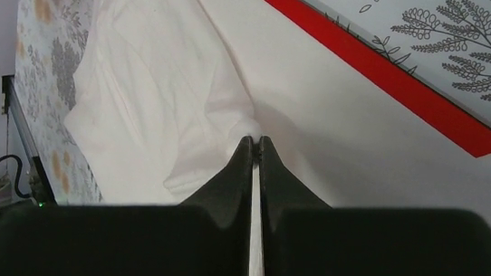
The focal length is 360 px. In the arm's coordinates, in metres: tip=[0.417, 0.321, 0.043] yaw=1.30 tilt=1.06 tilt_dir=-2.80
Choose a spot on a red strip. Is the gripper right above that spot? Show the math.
Red strip: pixel (468, 132)
Where the gripper would land: (289, 137)
Gap right in the picture ≈ 0.074 m
Gap up in the picture ≈ 0.011 m
Picture right, in the arm's axes = (cos(yaw), sin(yaw)) = (cos(1.30), sin(1.30)) = (0.267, 0.964)
Picture up, in the arm's axes = (-sin(yaw), cos(yaw)) = (-0.964, 0.267)
Move = gap right × picture right + gap up × picture up = 0.074 × (0.267, 0.964) + 0.011 × (-0.964, 0.267) = (0.009, 0.074) m
Target = tip + move = (0.417, 0.321) + (0.009, 0.074) = (0.426, 0.395) m
Length of the move = √(0.009² + 0.074²) = 0.075 m
Lined up (within 0.02 m)? 0.075 ≥ 0.02, so no
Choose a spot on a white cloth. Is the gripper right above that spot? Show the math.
White cloth: pixel (363, 152)
Where the gripper would land: (289, 137)
Gap right in the picture ≈ 0.038 m
Gap up in the picture ≈ -0.001 m
Picture right, in the arm's axes = (cos(yaw), sin(yaw)) = (cos(1.30), sin(1.30)) = (0.267, 0.964)
Picture up, in the arm's axes = (-sin(yaw), cos(yaw)) = (-0.964, 0.267)
Move = gap right × picture right + gap up × picture up = 0.038 × (0.267, 0.964) + (-0.001) × (-0.964, 0.267) = (0.011, 0.036) m
Target = tip + move = (0.417, 0.321) + (0.011, 0.036) = (0.428, 0.357) m
Length of the move = √(0.011² + 0.036²) = 0.038 m
Lined up (within 0.02 m)? 0.038 ≥ 0.02, so no
